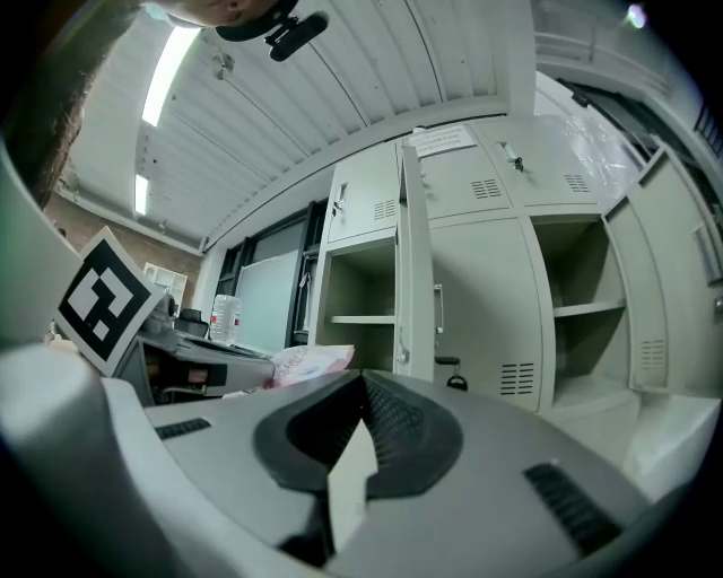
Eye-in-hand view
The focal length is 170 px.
farther target (the packet at (307, 362), the point at (321, 152))	The point at (321, 152)
depth of the point at (461, 341)	303 millimeters
the point at (264, 246) distance from lens	2439 millimeters
Euclidean distance the packet at (307, 362) to the point at (418, 364)	119 millimeters
depth diff the point at (273, 269) - the point at (418, 364)	1903 millimeters
direct distance the point at (321, 152)–the point at (273, 269)	1480 millimeters
deeper object, the point at (236, 213) vs the point at (392, 183)	The point at (236, 213)
